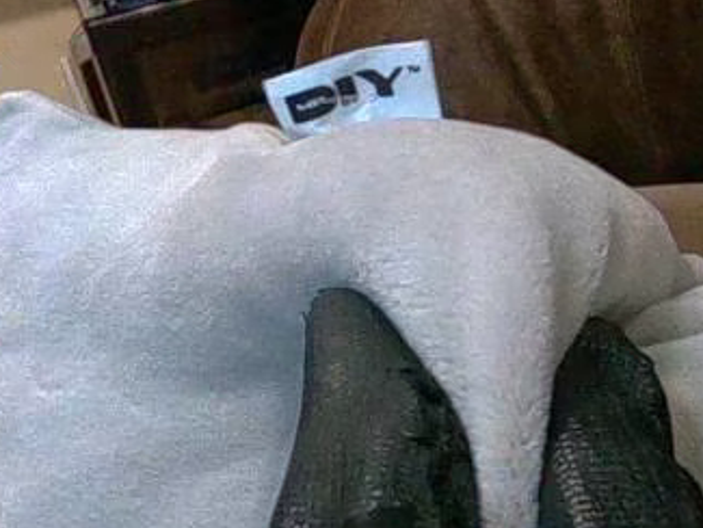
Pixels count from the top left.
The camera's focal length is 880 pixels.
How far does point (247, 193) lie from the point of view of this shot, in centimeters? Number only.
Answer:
10.7
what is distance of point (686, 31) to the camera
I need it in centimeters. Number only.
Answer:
68.7
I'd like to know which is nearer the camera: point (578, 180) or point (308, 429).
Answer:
point (308, 429)
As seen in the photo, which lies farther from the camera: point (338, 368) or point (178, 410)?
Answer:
point (178, 410)
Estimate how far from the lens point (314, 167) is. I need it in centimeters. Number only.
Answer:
10.0
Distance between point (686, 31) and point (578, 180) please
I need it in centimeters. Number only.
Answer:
66.9
